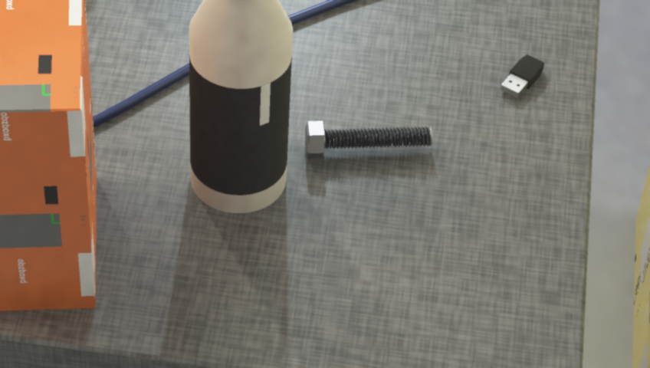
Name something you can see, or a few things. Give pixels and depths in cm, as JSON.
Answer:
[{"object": "bolt", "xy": [362, 138], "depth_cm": 107.4}]

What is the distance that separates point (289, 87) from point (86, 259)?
0.142m

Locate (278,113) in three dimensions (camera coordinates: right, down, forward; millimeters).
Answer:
(-25, -38, 1003)

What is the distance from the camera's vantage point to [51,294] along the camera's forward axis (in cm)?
98.5

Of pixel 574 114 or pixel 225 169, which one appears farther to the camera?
pixel 574 114

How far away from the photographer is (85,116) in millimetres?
928

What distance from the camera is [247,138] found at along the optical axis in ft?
3.291

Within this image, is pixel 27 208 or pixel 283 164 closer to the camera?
pixel 27 208

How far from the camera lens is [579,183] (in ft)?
3.525

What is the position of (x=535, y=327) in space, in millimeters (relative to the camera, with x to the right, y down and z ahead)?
(112, 77, 1002)

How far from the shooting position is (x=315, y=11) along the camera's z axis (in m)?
1.156

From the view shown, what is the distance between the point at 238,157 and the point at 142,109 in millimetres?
108

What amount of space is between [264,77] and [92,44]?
0.195 m

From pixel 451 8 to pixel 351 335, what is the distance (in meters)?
0.269

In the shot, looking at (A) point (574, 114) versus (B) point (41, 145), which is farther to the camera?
(A) point (574, 114)

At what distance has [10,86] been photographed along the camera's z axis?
89.4cm

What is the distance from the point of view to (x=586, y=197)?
1.067 m

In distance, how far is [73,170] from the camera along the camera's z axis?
3.006 ft
